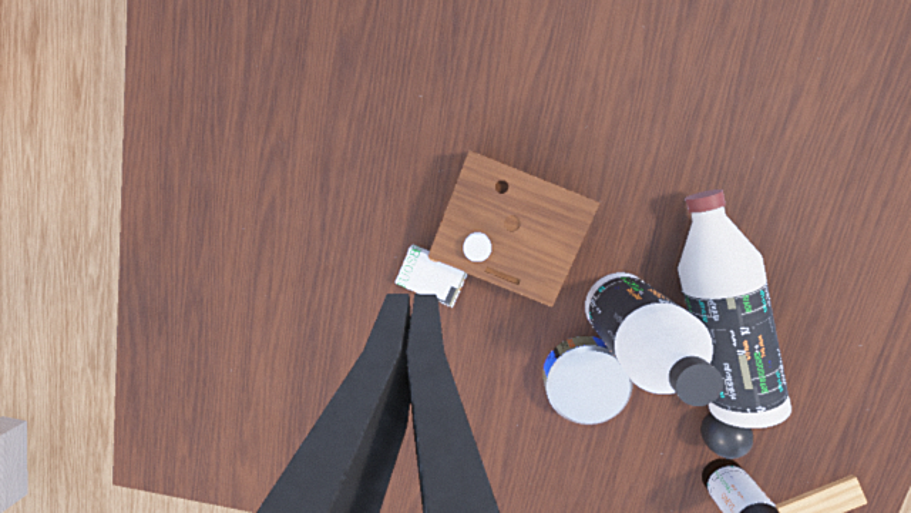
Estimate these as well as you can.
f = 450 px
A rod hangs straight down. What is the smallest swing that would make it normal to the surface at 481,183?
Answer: 0°
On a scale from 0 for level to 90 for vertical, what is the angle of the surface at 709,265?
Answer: 45°
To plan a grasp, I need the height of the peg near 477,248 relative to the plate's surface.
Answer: 1.3 centimeters
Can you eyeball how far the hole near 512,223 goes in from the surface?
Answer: 0.3 centimeters
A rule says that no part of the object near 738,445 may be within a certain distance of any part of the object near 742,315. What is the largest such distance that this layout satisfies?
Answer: 0.8 centimeters
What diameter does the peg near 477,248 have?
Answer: 2.3 centimeters
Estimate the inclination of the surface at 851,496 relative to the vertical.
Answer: 90°
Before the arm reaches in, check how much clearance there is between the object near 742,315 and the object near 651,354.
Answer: 2.1 centimeters
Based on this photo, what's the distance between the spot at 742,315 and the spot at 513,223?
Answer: 21.4 centimeters
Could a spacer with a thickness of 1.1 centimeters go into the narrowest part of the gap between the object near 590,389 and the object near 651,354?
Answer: no
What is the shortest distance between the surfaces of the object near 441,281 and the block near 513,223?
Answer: 0.5 centimeters
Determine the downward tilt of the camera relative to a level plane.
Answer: 78°
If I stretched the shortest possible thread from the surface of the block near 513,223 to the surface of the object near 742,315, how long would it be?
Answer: 8.2 centimeters
